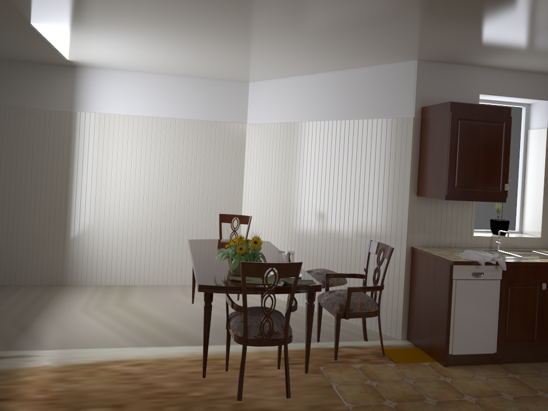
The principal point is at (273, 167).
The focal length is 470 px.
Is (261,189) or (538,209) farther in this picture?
(261,189)

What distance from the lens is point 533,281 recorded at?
373 cm

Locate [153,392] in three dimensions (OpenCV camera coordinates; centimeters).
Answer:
(-76, 141, 297)

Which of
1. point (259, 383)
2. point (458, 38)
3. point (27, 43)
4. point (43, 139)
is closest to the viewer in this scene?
point (259, 383)

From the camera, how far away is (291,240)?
5109mm

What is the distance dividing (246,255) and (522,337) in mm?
2374

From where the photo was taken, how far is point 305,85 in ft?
16.6

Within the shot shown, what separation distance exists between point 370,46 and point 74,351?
10.7 ft

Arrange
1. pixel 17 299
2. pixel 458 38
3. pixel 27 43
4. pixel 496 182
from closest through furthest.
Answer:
pixel 458 38 → pixel 496 182 → pixel 27 43 → pixel 17 299

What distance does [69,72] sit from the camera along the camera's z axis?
208 inches

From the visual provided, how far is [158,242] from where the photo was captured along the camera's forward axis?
5.50 m

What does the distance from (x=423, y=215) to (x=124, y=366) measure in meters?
2.69

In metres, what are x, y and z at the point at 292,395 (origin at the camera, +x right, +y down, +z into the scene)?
(0.12, 1.46, 3.03)

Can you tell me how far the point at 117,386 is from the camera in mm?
3023

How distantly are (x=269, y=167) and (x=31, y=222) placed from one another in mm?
2700

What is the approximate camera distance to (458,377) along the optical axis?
3418 mm

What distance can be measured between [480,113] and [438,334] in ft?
5.83

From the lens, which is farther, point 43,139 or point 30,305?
point 43,139

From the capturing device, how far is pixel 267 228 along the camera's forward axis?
5.37 meters

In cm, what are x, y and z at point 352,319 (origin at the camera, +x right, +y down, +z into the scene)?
(75, 145, 450)

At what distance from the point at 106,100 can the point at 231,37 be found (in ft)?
7.49

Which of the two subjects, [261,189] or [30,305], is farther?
[261,189]

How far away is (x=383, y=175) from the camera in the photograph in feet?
14.2
